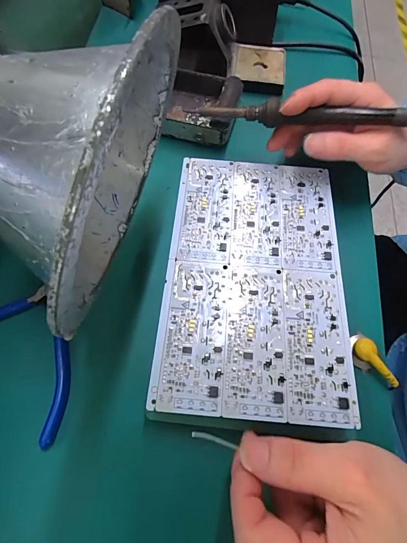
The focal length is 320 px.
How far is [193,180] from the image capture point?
0.28 m

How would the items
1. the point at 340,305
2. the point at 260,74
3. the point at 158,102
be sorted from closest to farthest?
the point at 158,102 < the point at 340,305 < the point at 260,74

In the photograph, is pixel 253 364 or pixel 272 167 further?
pixel 272 167

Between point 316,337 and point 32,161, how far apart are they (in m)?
0.20

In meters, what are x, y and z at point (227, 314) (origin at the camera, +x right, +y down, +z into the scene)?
(0.018, 0.030, 0.238)

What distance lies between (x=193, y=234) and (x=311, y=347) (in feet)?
0.40

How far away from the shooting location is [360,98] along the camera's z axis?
0.777 feet

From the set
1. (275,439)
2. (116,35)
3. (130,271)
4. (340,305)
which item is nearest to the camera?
(275,439)

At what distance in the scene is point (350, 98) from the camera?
0.24m

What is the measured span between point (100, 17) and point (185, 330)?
0.43 m

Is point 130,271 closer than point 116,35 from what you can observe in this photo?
Yes

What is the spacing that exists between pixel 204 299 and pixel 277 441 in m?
0.10

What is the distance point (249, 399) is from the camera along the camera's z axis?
0.22 m

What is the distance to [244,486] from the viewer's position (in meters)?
0.18

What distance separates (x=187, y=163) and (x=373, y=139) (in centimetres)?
15.8

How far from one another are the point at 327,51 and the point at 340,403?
0.42 m

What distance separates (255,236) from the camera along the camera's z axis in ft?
0.86

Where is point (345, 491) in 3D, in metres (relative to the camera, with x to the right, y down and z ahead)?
(0.067, 0.102, 0.162)

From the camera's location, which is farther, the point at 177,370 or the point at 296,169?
the point at 296,169

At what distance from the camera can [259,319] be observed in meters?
0.24

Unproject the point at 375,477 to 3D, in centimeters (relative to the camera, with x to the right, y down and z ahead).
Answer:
(8.2, 9.7, 16.3)

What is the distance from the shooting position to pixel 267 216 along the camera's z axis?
0.880 ft

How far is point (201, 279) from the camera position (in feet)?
0.81
